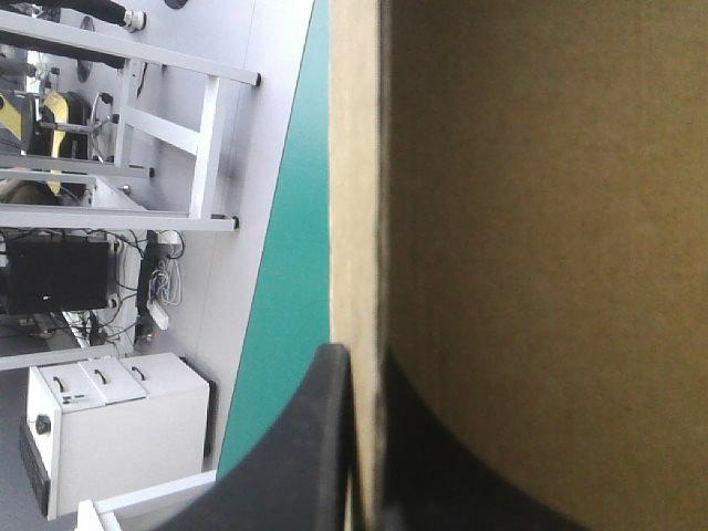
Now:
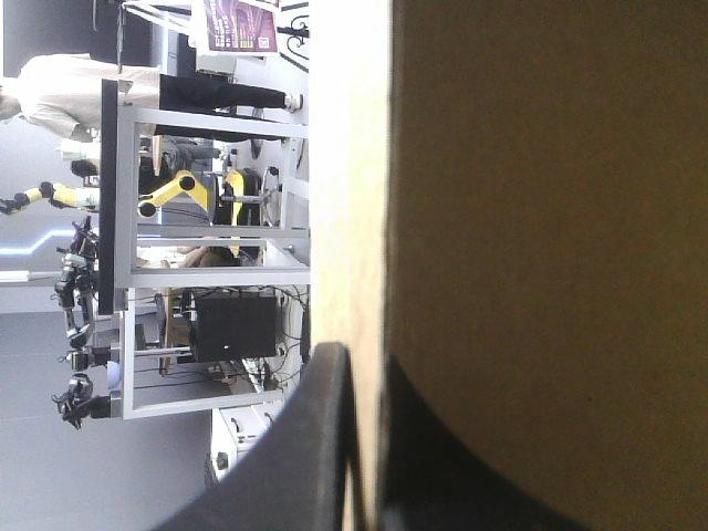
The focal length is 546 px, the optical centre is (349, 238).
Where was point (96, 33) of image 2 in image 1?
out of view
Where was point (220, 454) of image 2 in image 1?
[41, 417]
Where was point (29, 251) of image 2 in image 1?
out of view
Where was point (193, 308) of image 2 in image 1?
[3, 251]
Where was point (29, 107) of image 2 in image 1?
out of view
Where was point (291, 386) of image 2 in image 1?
[124, 339]
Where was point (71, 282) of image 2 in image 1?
out of view
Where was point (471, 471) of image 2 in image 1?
on the gripper
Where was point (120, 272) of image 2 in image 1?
out of view
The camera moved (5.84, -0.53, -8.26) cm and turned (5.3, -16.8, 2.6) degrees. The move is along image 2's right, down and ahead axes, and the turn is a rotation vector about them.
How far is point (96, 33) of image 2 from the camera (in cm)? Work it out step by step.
In image 1: out of view, so can't triangulate
Depth by eye ≈ 313.6 cm
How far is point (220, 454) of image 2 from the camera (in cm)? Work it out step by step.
In image 1: (41, 417)
Lens distortion: small
Without the rotation = (41, 417) rotated by (-5.3, 16.8, -2.6) degrees = (229, 462)
Parallax in x = 229 − 220 = 9 px, too small to triangulate
Depth by eye ≈ 243.0 cm
